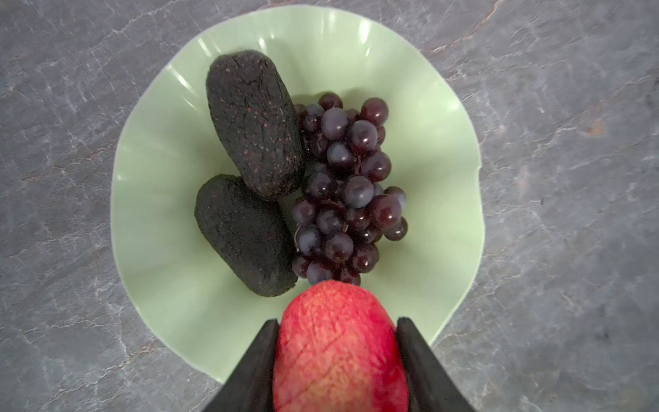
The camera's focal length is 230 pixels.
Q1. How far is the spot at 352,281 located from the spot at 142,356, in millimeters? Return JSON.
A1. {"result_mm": 196}

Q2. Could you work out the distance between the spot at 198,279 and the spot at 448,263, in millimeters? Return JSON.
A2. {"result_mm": 167}

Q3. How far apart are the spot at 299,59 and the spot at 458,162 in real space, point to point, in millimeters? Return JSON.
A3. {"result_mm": 124}

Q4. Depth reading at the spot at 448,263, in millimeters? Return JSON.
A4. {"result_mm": 148}

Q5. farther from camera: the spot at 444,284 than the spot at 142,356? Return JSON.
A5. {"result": false}

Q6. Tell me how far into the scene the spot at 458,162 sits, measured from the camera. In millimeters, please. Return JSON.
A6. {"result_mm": 144}

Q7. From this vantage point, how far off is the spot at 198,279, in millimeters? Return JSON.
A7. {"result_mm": 159}

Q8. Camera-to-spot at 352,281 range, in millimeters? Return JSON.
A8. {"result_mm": 147}

